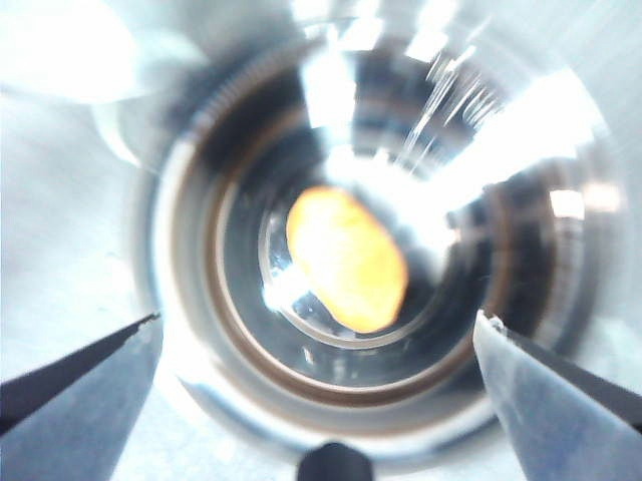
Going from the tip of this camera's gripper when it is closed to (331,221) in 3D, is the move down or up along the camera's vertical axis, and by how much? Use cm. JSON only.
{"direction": "up", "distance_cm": 3.6}

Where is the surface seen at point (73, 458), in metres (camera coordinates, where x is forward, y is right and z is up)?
(0.082, -0.046, -0.040)

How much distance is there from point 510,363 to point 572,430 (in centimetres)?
2.3

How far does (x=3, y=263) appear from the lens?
0.354 meters

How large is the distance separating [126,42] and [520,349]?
375mm

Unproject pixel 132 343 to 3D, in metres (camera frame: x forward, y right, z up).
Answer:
(0.107, -0.046, -0.025)

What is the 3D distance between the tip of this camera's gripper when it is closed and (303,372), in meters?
0.189

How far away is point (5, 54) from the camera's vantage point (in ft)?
1.186

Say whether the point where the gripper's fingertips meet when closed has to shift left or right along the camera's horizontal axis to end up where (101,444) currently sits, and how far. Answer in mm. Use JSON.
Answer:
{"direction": "left", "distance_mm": 45}

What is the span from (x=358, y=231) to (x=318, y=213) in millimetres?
27

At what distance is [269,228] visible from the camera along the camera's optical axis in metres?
0.327

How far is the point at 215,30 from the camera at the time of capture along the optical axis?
357 mm

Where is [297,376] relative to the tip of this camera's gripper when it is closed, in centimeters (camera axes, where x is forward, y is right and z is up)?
(17.4, -2.1, -6.8)

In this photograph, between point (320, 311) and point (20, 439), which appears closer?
point (20, 439)

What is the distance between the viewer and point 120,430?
100 millimetres

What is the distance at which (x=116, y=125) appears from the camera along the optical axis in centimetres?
35.9

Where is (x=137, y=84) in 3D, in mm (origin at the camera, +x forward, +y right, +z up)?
(361, -152, 123)

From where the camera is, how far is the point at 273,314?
1.050 feet

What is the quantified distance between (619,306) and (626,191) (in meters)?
0.088

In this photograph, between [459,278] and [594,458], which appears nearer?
[594,458]

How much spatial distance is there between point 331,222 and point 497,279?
0.427 feet

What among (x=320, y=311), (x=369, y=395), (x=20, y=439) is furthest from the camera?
(x=320, y=311)

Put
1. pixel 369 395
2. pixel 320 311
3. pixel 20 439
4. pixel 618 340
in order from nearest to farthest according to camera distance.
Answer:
1. pixel 20 439
2. pixel 369 395
3. pixel 320 311
4. pixel 618 340

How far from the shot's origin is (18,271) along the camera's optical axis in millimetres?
354

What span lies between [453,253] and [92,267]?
0.904ft

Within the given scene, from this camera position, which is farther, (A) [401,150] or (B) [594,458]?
(A) [401,150]

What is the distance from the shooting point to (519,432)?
10.3 centimetres
